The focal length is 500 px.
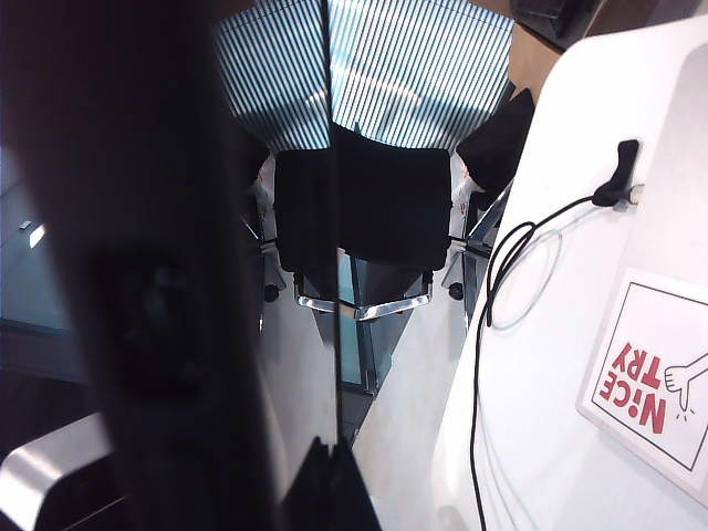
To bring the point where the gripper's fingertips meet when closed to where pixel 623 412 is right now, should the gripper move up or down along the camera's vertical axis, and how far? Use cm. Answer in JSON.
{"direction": "down", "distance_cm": 4.6}

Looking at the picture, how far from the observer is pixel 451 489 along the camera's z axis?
1.606ft

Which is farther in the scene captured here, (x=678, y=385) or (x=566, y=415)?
(x=566, y=415)

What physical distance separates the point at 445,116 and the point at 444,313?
824 mm

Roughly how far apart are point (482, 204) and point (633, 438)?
175.0 centimetres

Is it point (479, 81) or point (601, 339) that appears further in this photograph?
point (479, 81)

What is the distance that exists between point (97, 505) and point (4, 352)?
3404mm

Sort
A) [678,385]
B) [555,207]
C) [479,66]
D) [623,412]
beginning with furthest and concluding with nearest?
[479,66] > [555,207] > [623,412] > [678,385]

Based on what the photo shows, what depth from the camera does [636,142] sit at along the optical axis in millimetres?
349

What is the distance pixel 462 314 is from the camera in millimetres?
1942

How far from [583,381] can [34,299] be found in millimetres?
3211

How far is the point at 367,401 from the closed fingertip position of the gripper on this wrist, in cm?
297.8

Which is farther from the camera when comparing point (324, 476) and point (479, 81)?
point (479, 81)

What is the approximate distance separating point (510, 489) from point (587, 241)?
0.204m

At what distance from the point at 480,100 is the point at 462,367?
69.11 inches

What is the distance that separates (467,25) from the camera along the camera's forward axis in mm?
1969

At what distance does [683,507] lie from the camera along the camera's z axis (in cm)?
25.7

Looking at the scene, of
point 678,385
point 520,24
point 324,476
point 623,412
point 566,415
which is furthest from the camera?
point 520,24

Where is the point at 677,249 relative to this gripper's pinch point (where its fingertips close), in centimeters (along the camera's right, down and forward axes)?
(18.1, -4.5, 17.8)

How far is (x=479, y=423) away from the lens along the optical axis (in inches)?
18.47

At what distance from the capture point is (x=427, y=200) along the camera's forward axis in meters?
1.603

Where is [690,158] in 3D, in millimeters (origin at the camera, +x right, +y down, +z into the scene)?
(182, -58, 279)

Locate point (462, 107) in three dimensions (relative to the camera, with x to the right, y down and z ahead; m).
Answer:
(0.419, -0.638, 2.063)

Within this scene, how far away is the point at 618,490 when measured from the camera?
11.82 inches

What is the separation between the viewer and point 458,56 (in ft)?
6.579

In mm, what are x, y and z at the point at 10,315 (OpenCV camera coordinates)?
(-1996, 297, 2877)

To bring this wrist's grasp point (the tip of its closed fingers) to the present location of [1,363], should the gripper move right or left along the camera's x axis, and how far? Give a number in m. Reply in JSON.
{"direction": "left", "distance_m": 2.076}
